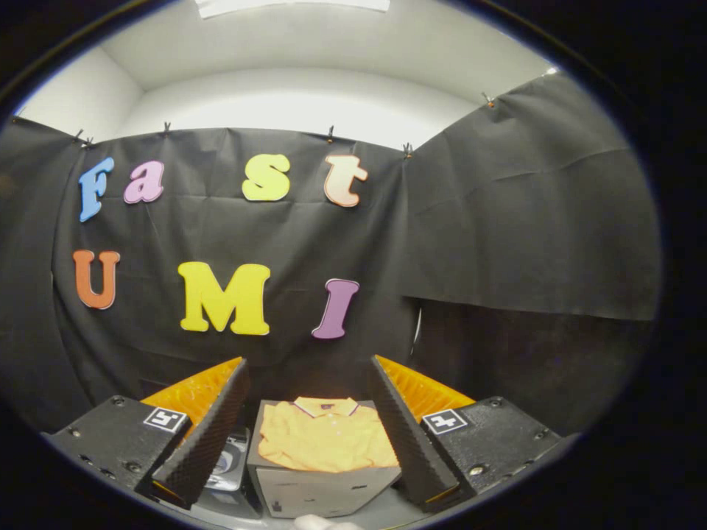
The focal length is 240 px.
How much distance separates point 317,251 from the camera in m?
0.901

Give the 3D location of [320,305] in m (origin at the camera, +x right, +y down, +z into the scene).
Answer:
(-0.125, 0.179, 0.908)

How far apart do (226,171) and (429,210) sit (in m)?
0.812

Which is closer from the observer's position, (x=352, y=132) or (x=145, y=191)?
(x=145, y=191)

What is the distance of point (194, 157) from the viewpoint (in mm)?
714

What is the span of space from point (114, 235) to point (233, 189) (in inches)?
23.27

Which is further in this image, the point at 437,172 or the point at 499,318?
the point at 437,172

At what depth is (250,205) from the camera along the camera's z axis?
814 millimetres

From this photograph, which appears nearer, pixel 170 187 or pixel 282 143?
pixel 170 187

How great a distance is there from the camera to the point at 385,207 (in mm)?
990

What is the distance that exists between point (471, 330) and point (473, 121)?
30.78 inches

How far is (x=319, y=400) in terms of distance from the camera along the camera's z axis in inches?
23.75

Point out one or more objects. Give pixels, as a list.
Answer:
- box (315, 489)

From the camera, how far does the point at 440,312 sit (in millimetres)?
817

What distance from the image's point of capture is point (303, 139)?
890 millimetres

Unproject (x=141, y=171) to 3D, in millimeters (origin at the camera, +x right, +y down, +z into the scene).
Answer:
(-864, -475, 612)

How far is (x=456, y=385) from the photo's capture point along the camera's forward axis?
2.162 feet

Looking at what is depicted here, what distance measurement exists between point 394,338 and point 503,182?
76.5 centimetres
